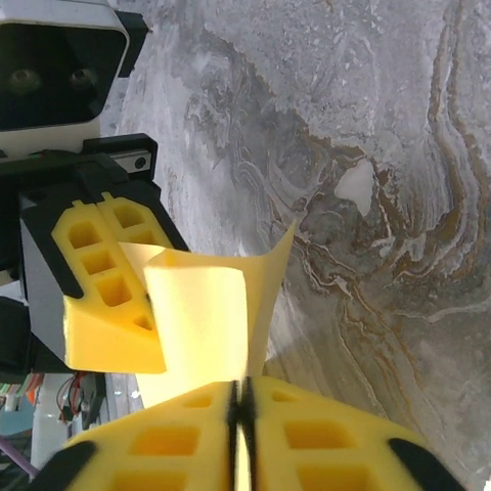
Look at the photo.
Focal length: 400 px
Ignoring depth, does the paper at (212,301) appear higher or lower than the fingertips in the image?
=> higher
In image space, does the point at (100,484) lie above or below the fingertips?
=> below
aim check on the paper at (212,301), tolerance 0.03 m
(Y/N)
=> Y
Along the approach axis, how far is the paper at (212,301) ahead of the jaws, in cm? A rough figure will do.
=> 2
